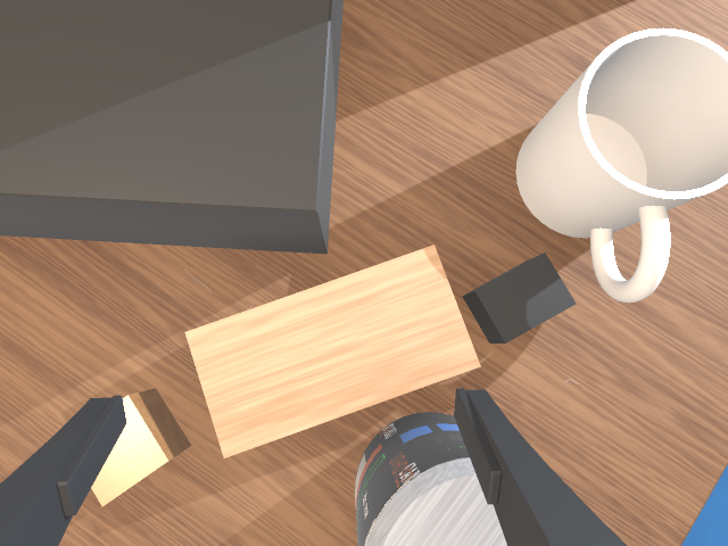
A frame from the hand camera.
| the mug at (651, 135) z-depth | 0.272 meters. |
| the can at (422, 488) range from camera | 0.157 meters. |
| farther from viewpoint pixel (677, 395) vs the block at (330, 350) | Pixel (677, 395). |
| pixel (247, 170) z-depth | 0.186 meters. |
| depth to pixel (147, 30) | 0.191 meters. |
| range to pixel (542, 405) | 0.269 meters. |
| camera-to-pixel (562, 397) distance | 0.269 meters. |
